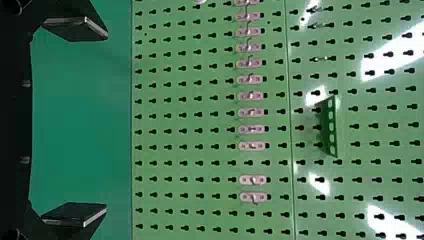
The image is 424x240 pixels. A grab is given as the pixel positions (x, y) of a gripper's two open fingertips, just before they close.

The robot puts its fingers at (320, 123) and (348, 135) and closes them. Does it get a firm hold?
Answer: Yes

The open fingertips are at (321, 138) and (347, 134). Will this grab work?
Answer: Yes

